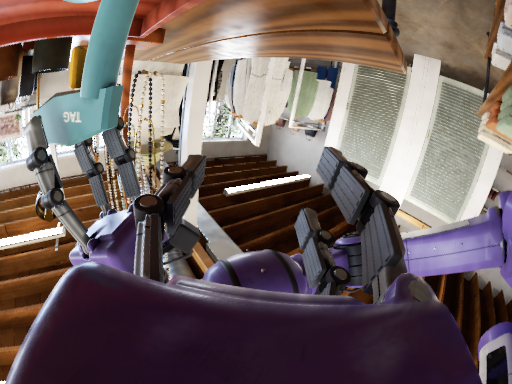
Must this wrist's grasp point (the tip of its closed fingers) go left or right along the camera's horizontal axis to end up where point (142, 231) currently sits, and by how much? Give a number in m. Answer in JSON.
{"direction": "left", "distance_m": 0.049}

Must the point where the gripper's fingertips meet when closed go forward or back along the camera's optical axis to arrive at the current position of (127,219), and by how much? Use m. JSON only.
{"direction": "forward", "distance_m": 0.034}

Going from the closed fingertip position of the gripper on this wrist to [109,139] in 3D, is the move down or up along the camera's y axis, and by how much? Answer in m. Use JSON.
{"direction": "up", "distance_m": 0.051}

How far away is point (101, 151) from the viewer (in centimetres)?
331.1

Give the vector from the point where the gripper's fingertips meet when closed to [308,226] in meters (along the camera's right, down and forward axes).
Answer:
(0.037, 0.027, 0.005)

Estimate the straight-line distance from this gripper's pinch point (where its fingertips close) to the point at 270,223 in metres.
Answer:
3.291

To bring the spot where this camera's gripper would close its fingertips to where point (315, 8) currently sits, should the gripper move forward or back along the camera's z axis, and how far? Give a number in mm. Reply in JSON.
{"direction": "forward", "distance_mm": 35}

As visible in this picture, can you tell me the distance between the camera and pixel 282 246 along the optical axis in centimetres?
298.6

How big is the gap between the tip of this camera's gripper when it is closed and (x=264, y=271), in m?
0.149

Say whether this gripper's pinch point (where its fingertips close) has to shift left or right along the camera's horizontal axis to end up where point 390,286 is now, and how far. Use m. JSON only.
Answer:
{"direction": "right", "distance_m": 0.033}

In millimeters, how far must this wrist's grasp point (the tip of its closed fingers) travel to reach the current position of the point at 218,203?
3517

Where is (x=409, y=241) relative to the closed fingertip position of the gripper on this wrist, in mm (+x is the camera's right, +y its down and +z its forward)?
(227, 75, 111)

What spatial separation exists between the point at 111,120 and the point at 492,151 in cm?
327.9

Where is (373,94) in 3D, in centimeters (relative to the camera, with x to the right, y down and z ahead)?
(171.0, -141.9, 259.8)

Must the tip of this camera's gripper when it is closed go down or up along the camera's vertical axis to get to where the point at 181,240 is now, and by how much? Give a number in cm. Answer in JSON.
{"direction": "down", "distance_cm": 4.7}

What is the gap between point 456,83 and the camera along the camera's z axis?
63.93 inches

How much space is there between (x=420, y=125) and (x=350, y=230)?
2218 millimetres

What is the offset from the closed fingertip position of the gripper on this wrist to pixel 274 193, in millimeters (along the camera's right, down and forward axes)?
(385, 33, 4349)

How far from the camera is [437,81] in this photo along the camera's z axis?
5.974 ft

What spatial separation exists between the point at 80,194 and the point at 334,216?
4.812 m
